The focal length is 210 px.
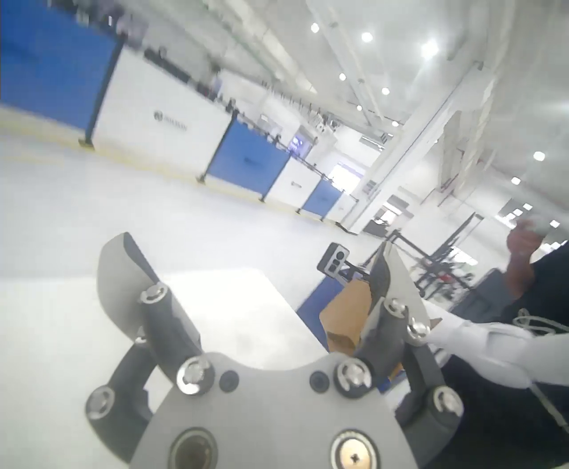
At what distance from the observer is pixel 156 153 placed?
2821mm

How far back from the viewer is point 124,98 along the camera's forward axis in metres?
2.243

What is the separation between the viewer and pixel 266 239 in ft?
10.152

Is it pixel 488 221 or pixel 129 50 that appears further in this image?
pixel 488 221

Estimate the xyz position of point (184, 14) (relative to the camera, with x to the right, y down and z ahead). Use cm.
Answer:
(-192.3, -459.2, 409.0)

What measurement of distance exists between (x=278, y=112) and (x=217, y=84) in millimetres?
1734

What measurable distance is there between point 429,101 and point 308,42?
10.117ft

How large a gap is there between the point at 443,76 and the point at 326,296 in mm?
6148

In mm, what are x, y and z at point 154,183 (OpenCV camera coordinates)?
(-1468, -620, 2528)

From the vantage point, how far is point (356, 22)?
3.882m

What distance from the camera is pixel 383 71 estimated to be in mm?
4860

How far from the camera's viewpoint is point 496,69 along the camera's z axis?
3.685m

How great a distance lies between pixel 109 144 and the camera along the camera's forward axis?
2.451 metres

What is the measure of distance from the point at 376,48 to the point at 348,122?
199.5 cm

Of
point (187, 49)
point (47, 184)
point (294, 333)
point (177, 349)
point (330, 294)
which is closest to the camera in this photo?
point (177, 349)

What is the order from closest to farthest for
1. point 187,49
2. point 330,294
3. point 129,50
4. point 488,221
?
point 330,294, point 129,50, point 187,49, point 488,221

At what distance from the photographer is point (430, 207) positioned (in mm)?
6489

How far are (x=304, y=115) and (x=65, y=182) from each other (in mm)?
6204

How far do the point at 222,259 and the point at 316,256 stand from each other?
203.2cm

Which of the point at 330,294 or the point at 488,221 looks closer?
the point at 330,294

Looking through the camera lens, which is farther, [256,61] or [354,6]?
[256,61]

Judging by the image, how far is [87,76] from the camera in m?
1.939

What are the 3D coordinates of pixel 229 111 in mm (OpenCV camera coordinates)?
(-657, -1740, 2958)
